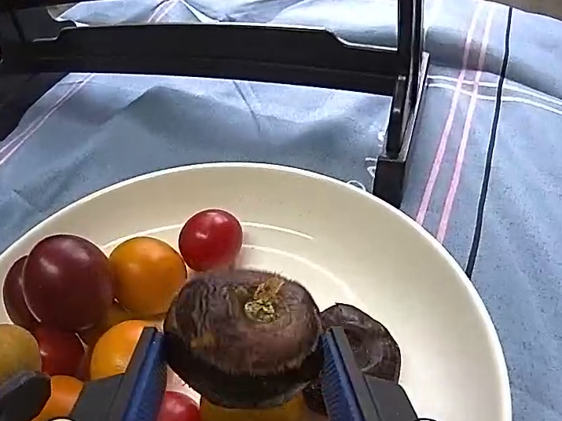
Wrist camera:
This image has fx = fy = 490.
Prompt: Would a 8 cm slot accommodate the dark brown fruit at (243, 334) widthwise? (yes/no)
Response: yes

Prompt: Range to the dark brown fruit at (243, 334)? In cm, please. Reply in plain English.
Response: Seen from the camera, the dark brown fruit at (243, 334) lies at a depth of 11.9 cm.

